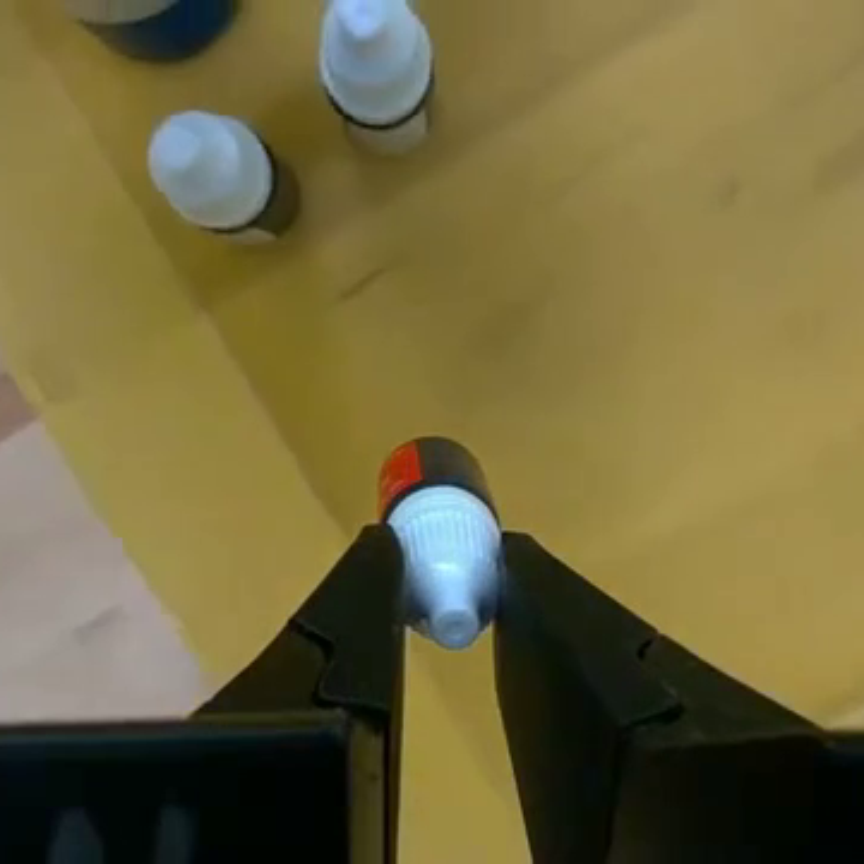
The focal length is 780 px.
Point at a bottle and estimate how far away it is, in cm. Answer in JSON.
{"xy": [224, 181], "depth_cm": 11.6}
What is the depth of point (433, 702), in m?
0.169
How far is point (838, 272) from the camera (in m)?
0.152
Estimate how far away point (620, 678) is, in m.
0.066
